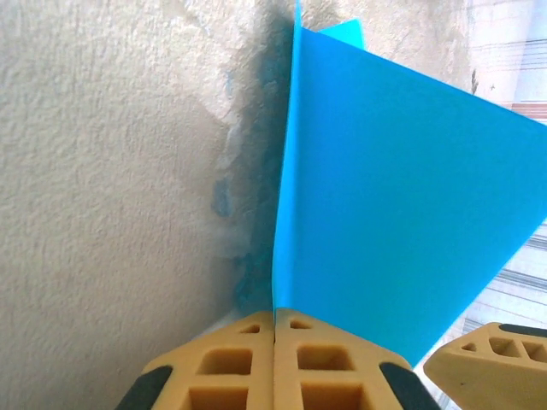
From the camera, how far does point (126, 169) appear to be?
7.0 cm

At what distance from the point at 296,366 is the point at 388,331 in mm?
57

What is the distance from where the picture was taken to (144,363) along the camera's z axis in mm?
82

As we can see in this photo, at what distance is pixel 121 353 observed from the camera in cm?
7.7

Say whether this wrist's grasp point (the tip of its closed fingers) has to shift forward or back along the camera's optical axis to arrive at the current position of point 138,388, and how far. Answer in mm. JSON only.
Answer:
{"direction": "back", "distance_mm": 37}

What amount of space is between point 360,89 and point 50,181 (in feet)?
0.257

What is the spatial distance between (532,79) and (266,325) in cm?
69.9

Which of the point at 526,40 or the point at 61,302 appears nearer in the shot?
the point at 61,302

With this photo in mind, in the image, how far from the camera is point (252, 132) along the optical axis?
0.097 meters

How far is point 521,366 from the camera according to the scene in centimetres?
13.0

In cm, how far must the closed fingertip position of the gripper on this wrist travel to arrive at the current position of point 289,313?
1.0

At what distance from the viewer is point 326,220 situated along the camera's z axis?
104 mm

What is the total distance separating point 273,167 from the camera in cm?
10.7

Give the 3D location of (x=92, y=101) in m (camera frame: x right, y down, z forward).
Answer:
(-0.034, -0.019, 0.062)

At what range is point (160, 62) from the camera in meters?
0.071

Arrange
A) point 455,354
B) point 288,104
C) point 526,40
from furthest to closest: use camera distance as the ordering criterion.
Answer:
point 526,40, point 455,354, point 288,104

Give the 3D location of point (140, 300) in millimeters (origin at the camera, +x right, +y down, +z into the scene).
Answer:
(-31, 23, 78)

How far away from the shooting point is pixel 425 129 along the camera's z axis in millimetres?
90

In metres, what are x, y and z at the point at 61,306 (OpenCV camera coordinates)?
(-0.041, 0.020, 0.065)

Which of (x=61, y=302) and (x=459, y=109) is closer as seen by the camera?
(x=61, y=302)

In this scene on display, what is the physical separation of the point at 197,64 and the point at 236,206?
39 millimetres

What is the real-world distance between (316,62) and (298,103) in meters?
0.013

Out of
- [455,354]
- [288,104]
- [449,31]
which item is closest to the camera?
[288,104]

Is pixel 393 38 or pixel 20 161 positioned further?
pixel 393 38

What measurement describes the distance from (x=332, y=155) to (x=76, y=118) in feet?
0.218

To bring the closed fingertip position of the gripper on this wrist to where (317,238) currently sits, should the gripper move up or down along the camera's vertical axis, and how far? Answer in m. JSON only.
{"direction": "up", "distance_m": 0.023}

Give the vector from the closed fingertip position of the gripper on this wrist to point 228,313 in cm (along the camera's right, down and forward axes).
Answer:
(-1.4, 0.0, 1.0)
